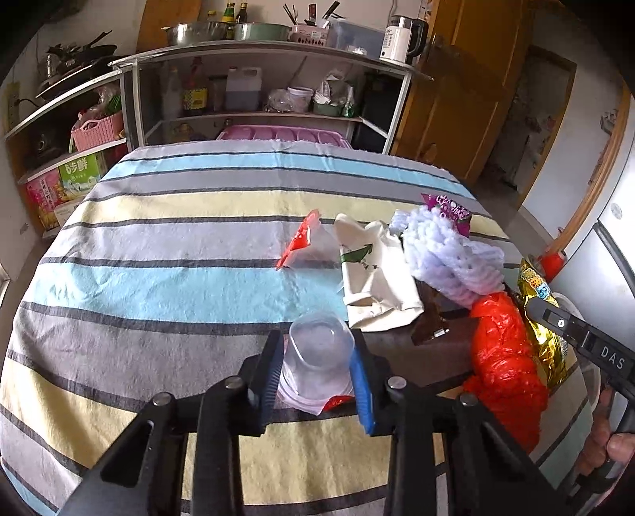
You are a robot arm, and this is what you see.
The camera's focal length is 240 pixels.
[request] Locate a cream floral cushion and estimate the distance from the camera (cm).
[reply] I don't see a cream floral cushion.
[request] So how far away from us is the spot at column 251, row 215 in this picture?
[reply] approximately 20.5 cm
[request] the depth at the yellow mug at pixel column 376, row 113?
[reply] I don't see a yellow mug.
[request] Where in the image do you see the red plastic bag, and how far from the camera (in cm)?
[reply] column 504, row 357, 10.3 cm
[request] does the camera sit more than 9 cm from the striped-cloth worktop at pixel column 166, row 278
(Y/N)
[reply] Y
